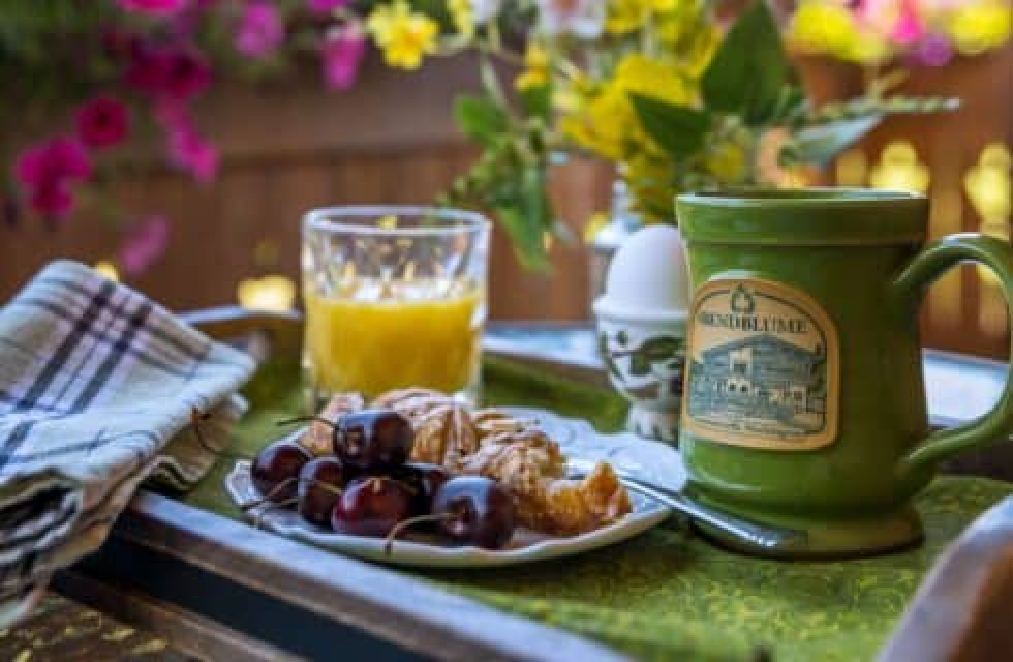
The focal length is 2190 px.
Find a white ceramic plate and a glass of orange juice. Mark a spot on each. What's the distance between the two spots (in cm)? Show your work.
White ceramic plate: pixel (524, 540), depth: about 80.9 cm
Glass of orange juice: pixel (393, 298), depth: about 109.8 cm
Difference across the image: about 11.3 cm
Depth difference = 109.8 - 80.9 = 28.9 cm
Straight-line distance = sqrt(difference across the image^2 + depth difference^2) = sqrt(11.3^2 + 28.9^2) = 31.0 cm
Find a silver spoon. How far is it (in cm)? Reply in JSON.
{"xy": [708, 516], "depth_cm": 82.2}
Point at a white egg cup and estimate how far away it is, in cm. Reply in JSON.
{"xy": [648, 327], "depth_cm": 96.9}
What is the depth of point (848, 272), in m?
0.805
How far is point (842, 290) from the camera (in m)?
0.805
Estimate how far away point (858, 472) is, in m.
0.807
